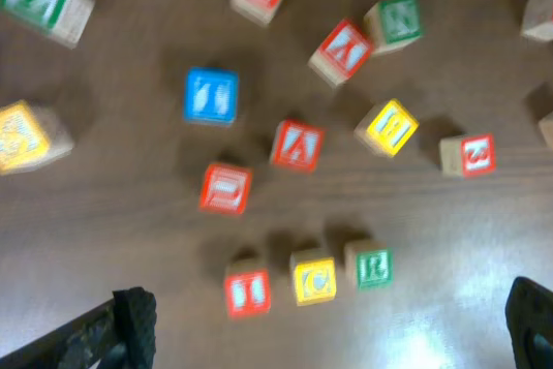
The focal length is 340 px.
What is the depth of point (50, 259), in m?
0.242
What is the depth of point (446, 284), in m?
0.319
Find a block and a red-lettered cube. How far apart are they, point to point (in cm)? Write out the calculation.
Block: at (342, 54), depth ≈ 23.7 cm
Red-lettered cube: at (298, 140), depth ≈ 23.9 cm
Offset in the image plane ≈ 6.8 cm
Depth offset = 23.9 − 23.7 = 0.2 cm
Straight-line distance = √(offset in the image plane² + depth offset²) = √(6.8² + 0.2²) = 6.8 cm
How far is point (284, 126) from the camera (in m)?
0.236
